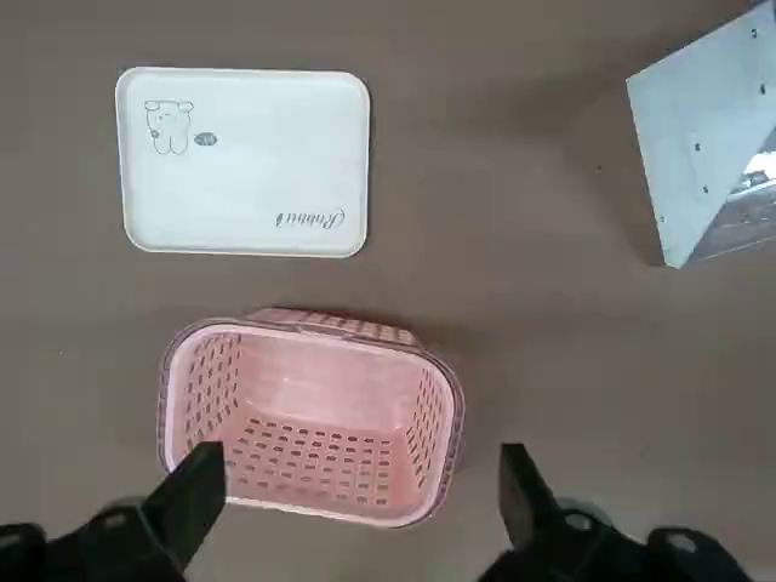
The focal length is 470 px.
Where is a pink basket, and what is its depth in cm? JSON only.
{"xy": [317, 418], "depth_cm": 64.0}
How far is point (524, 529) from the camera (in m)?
0.111
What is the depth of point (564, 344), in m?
0.624
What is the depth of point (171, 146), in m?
0.583
